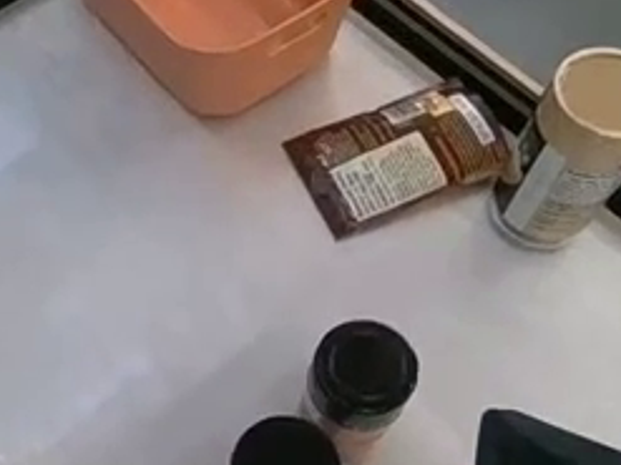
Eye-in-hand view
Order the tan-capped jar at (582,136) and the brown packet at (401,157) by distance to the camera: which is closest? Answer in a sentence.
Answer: The closer one is the tan-capped jar.
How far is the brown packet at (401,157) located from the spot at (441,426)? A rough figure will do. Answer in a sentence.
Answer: It comes to 17 centimeters.
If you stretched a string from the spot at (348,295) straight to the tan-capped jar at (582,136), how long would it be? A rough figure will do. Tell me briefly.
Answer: 15 centimeters
